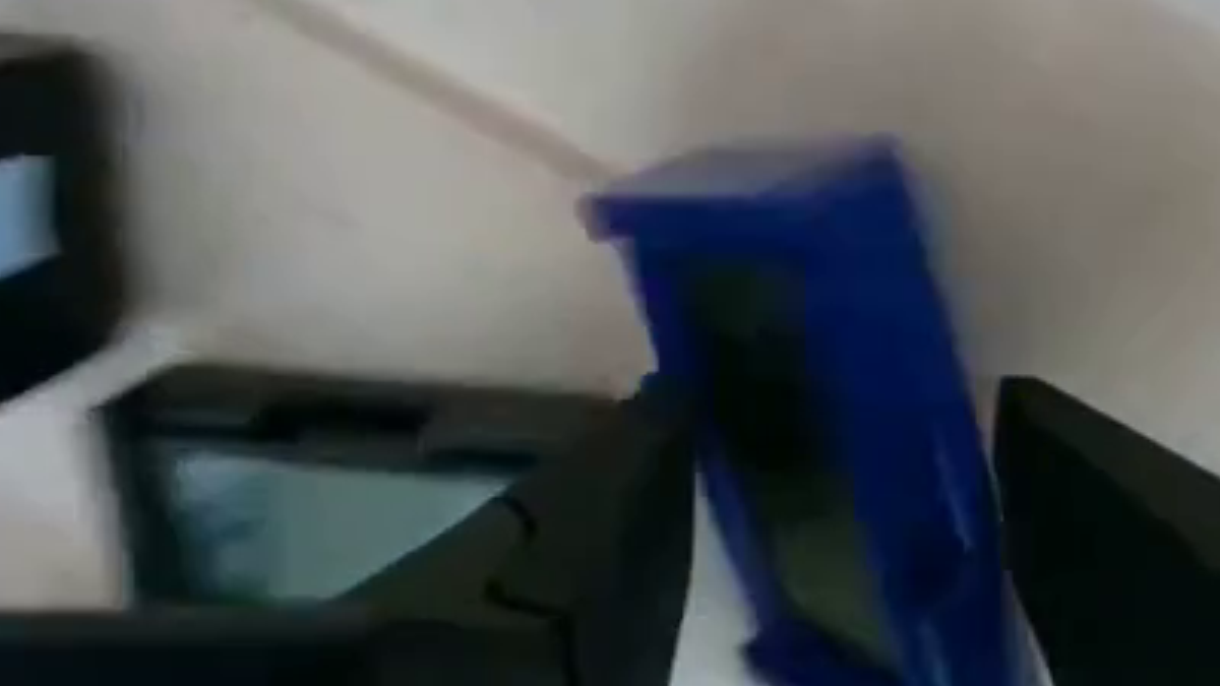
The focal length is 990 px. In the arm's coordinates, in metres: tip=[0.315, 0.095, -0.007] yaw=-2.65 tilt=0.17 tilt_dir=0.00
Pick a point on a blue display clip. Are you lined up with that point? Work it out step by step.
Blue display clip: pixel (767, 230)
Spot straight below the gripper: (853, 413)
Gap right in the image ≈ -0.007 m
Gap up in the image ≈ 0.024 m
Image right, in the arm's axes = (cos(yaw), sin(yaw)) = (cos(-2.65), sin(-2.65)) = (-0.882, -0.472)
Image up, in the arm's axes = (-sin(yaw), cos(yaw)) = (0.472, -0.882)
Move = gap right × image right + gap up × image up = -0.007 × (-0.882, -0.472) + 0.024 × (0.472, -0.882) = (0.018, -0.018) m
New position = tip + move = (0.315, 0.095) + (0.018, -0.018) = (0.333, 0.077) m
Length of the move = √(0.018² + (-0.018)²) = 0.025 m
Lined up (within 0.02 m)? 0.025 ≥ 0.02, so no
